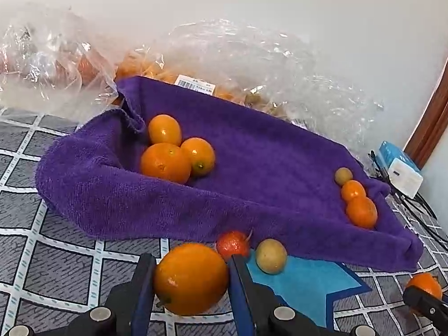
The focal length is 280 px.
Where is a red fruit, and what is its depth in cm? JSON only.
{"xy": [231, 243], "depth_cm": 17.8}
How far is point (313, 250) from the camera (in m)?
0.209
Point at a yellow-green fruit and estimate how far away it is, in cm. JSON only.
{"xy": [271, 255], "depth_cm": 18.1}
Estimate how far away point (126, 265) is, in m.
0.159
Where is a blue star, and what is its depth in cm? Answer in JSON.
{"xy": [310, 286], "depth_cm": 19.2}
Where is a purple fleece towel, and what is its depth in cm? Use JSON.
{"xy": [271, 183], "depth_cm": 28.1}
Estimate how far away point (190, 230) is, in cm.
18.4
